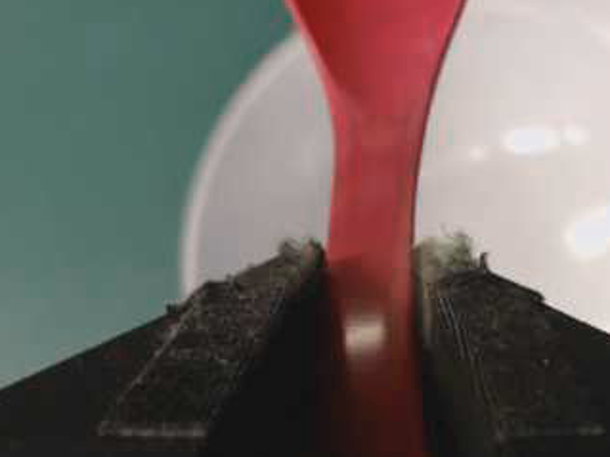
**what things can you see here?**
a red utensil that looks like a spoon, a round white dish, and the two black gripper jaws.

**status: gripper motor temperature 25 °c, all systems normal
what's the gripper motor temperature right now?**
25 °c

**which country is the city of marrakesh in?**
morocco

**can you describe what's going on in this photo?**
a gripper with two dark, worn-looking jaws is holding a red utensil by its handle, which widens toward the top of the view. behind it is a shiny, round white dish on a plain green surface.

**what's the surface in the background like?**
it's a plain, smooth green surface with a bluish tint.

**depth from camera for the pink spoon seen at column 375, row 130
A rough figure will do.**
The pink spoon seen at column 375, row 130 has a depth from the camera of 168 millimetres.

